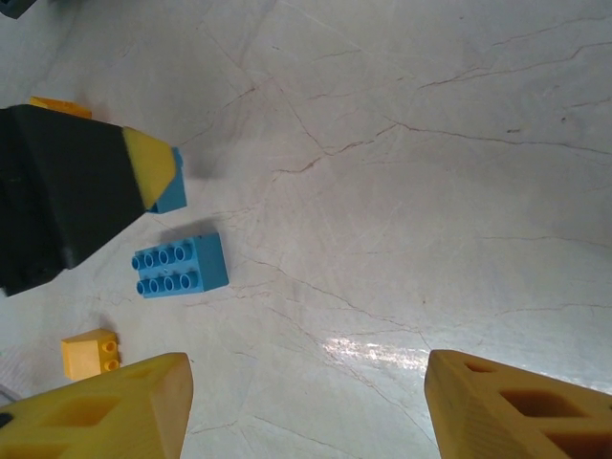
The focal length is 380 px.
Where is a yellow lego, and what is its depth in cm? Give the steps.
Pixel: (91, 351)
Endpoints: (63, 361), (118, 346)
Apparent size = √((118 − 63)² + (361 − 346)²) = 57 px
True size ≈ 4.3 cm
Depth = focal length × true size / apparent size = 380 × 4.3 / 57 = 28.7 cm
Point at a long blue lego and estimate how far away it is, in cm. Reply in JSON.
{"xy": [181, 268], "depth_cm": 21.8}
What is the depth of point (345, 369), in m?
0.181
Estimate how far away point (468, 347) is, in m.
0.146
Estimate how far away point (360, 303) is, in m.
0.172
